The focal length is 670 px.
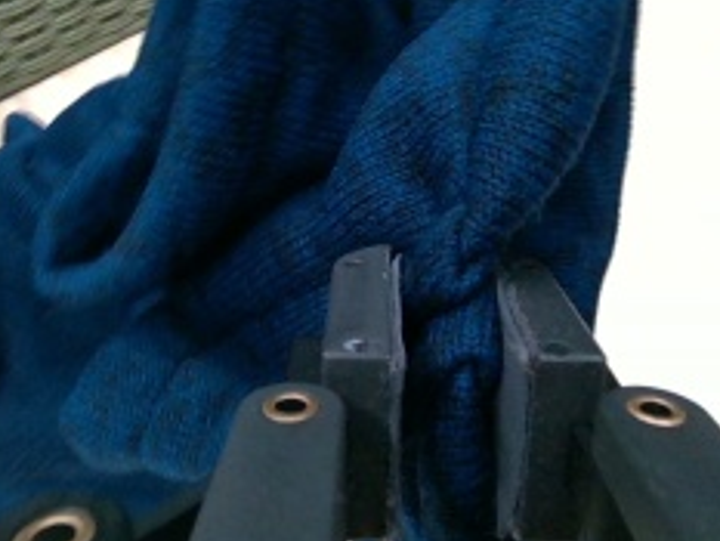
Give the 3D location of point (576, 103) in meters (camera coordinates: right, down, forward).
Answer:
(0.028, -0.022, 0.087)

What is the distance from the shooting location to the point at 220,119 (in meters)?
0.117

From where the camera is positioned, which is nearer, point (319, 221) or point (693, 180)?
point (319, 221)

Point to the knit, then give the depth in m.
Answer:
[449, 313], 0.093 m

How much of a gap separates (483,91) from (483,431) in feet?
0.153

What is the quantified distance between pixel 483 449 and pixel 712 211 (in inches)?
10.05

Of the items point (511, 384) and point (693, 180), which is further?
point (693, 180)

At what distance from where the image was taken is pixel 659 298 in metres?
0.272

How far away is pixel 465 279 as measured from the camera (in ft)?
0.305

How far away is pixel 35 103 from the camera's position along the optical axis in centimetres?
37.7

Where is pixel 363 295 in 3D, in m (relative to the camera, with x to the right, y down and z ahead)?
(0.000, 0.003, 0.090)

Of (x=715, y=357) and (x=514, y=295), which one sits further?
(x=715, y=357)

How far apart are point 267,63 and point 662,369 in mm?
204

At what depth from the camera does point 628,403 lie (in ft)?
0.232

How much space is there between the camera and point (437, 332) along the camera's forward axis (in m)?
0.093

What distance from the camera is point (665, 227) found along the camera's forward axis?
0.961 feet

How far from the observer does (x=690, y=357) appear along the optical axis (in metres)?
0.256

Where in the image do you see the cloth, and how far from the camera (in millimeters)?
(363, 140), 106 millimeters

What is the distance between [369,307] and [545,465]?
0.093 feet
